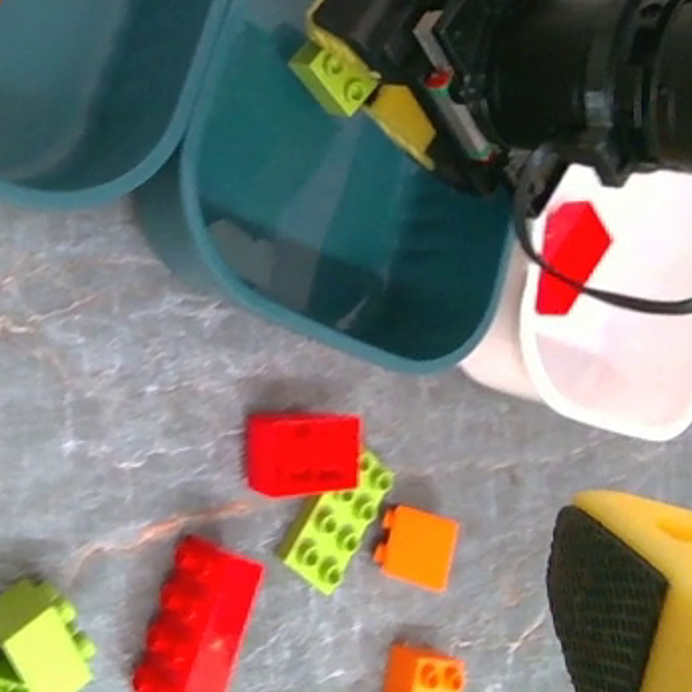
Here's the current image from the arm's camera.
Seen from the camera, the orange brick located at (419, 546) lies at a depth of 368 millimeters.
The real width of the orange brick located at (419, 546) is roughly 32 millimeters.
